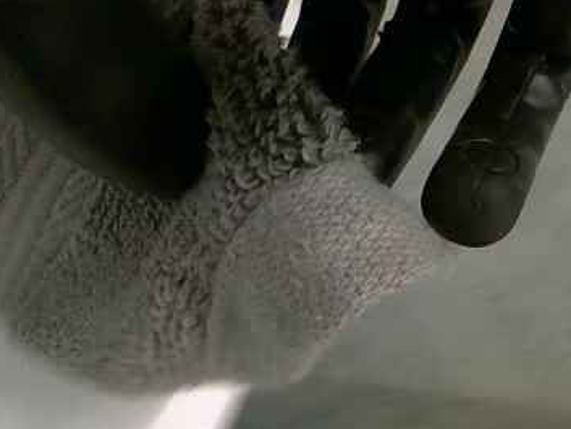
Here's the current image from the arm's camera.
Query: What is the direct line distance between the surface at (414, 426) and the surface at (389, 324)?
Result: 0.181 meters
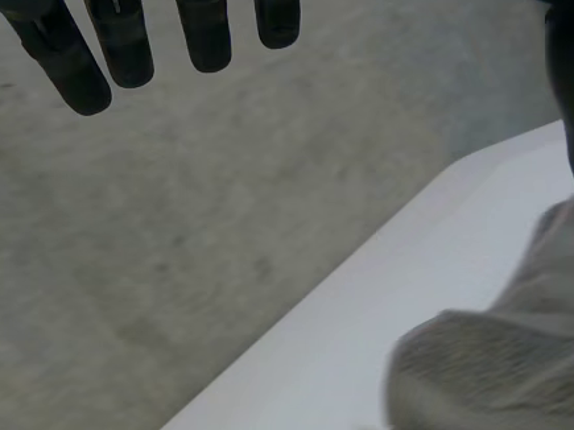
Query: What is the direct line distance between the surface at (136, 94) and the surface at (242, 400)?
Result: 0.400 meters
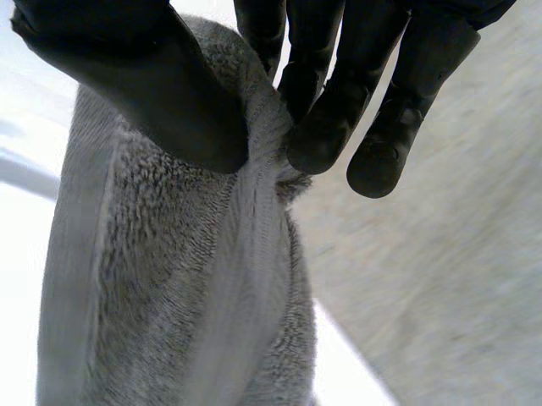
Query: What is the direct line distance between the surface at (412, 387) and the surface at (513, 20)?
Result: 0.694 meters
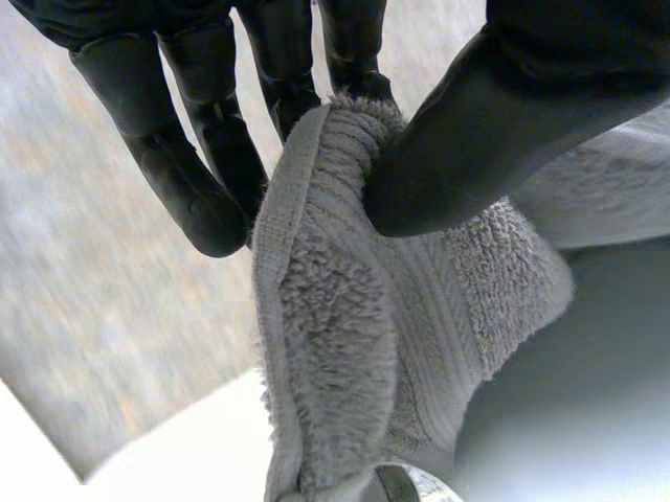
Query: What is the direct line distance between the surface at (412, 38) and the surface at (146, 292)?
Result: 0.549 meters
